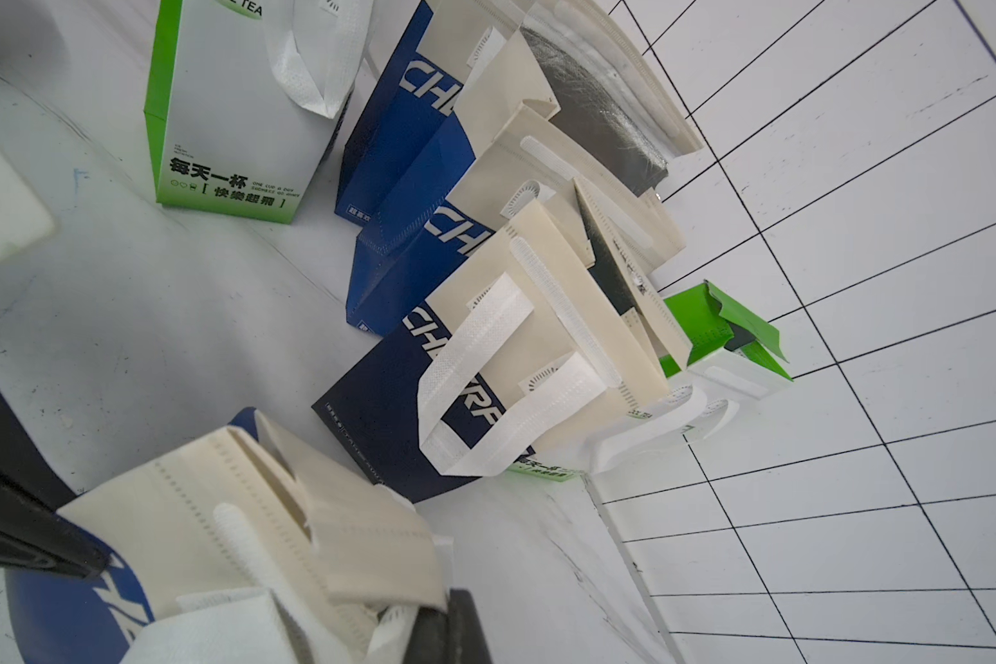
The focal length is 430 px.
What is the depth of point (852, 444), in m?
0.415
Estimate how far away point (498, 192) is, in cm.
32.8
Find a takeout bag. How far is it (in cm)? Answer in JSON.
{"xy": [498, 159], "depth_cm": 30.8}
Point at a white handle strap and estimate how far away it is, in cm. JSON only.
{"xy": [314, 98], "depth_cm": 32.9}
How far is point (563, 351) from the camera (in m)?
0.242
